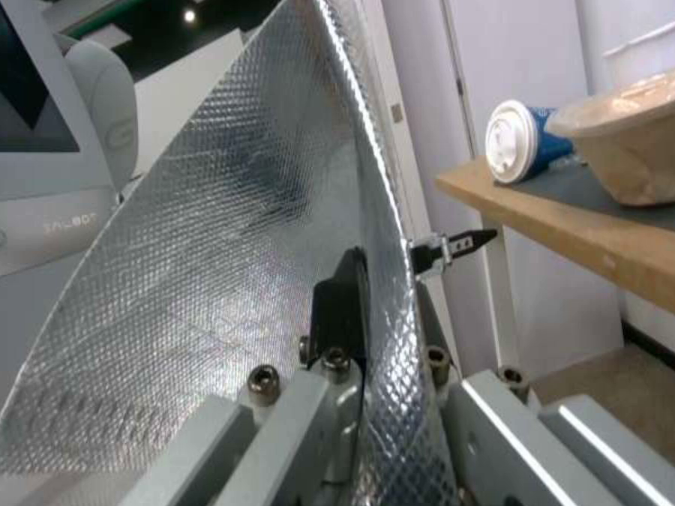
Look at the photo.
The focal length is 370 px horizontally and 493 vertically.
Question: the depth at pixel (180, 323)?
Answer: 166 millimetres

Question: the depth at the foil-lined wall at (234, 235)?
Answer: 171 millimetres

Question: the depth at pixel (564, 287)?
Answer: 1304 millimetres

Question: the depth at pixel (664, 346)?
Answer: 1194 millimetres

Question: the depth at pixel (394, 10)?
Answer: 1120 millimetres

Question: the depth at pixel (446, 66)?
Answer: 1134 millimetres

